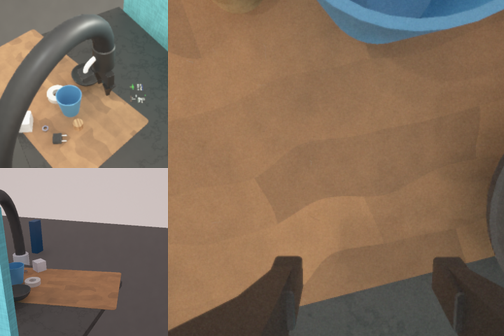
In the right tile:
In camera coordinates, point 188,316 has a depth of 19.0 centimeters.
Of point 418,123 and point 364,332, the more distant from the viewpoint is point 364,332.
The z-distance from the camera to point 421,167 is 16.7 centimeters.
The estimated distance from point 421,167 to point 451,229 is 4.2 centimeters.
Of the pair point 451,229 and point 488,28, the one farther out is point 451,229.
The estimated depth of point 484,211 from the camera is 17.2 centimeters.
